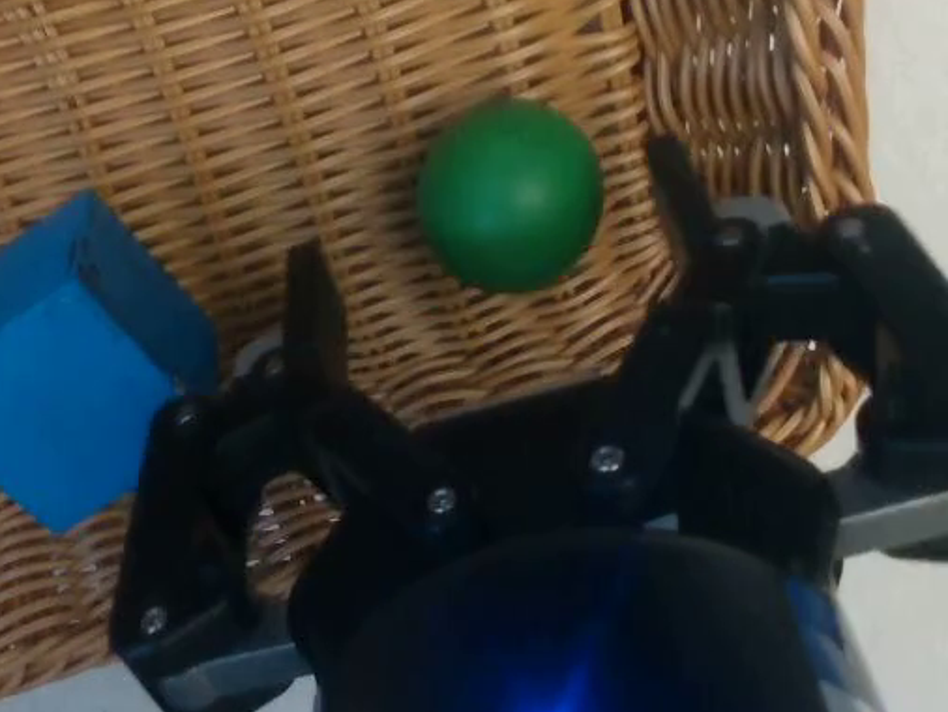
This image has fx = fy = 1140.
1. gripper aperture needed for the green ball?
43 mm
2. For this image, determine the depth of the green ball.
253 mm
